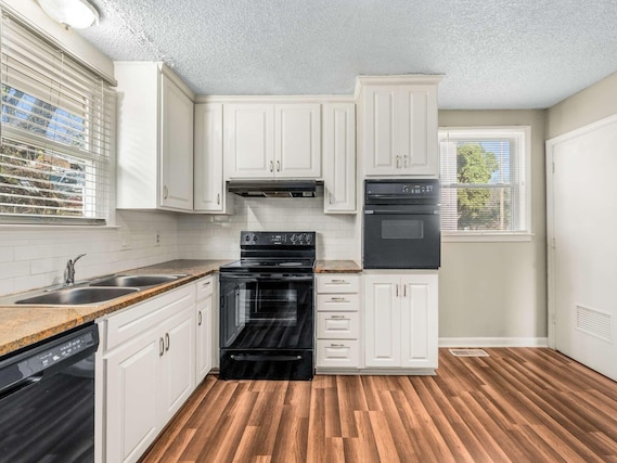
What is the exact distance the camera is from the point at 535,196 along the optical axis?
3.29m

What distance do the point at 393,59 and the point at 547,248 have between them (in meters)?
2.41

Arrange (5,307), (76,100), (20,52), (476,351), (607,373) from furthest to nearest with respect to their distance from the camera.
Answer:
(476,351) → (607,373) → (76,100) → (20,52) → (5,307)

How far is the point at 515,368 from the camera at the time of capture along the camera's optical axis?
282 cm

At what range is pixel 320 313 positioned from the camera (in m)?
2.71

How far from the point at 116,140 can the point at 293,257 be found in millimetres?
1710

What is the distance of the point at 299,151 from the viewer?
3.00 metres

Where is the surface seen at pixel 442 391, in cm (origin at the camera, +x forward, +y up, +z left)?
(244, -117, -98)

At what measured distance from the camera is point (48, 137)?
191 centimetres

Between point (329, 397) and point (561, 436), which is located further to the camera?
point (329, 397)

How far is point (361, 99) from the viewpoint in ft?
9.11

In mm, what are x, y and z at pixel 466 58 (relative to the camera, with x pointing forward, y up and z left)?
(2326, 1207, -1105)

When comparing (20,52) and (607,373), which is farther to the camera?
(607,373)

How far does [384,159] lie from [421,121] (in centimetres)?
42

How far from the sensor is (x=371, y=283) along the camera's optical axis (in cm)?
267

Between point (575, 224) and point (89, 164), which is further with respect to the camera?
point (575, 224)

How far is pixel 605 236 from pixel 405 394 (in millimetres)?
2033

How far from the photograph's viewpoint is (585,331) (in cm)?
285

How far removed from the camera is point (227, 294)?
267cm

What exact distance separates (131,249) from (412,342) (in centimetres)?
229

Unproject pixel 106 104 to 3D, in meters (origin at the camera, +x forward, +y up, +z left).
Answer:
(2.40, 0.88, 1.40)

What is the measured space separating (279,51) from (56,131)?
143cm

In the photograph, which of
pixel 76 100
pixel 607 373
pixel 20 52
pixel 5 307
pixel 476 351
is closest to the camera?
pixel 5 307
